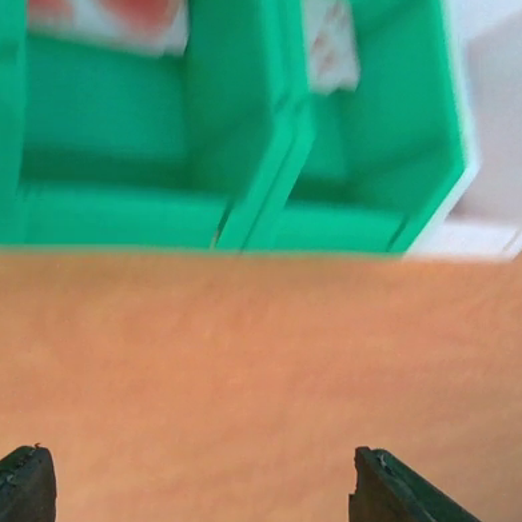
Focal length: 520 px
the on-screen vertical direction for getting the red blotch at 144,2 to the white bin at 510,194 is down
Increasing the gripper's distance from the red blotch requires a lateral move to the right.
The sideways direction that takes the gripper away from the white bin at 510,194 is left.
